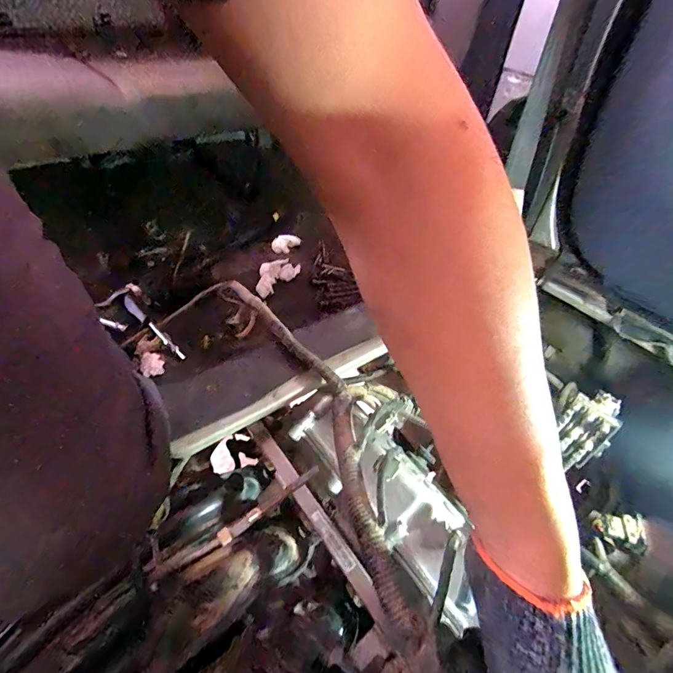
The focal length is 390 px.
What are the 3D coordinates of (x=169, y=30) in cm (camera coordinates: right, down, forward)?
(-26.5, -48.6, 61.9)

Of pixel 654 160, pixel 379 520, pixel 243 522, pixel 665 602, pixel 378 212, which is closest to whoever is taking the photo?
pixel 378 212

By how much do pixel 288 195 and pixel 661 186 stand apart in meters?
0.60

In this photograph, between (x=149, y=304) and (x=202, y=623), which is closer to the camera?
(x=202, y=623)

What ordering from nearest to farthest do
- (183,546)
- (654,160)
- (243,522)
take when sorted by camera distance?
1. (243,522)
2. (183,546)
3. (654,160)

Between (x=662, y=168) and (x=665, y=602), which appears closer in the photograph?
(x=665, y=602)

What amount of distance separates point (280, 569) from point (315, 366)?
0.637 ft

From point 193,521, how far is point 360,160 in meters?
0.34

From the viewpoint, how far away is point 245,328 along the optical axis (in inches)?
23.43

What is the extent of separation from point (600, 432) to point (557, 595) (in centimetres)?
32.7

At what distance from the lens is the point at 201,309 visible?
590 mm

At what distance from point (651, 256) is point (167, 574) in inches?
30.10

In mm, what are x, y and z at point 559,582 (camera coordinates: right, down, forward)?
(115, 127, 201)

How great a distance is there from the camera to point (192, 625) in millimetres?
305

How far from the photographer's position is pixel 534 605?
20.0 centimetres

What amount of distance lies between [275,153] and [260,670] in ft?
2.46

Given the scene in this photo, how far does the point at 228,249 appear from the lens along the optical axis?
0.78 m

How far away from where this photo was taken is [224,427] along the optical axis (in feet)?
1.23

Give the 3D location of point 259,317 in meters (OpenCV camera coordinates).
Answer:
(-0.117, -0.028, 0.591)

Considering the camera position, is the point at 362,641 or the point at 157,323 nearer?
the point at 362,641

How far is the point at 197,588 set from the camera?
0.32 metres

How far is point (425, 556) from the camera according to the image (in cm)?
37.1

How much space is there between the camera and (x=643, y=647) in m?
0.39
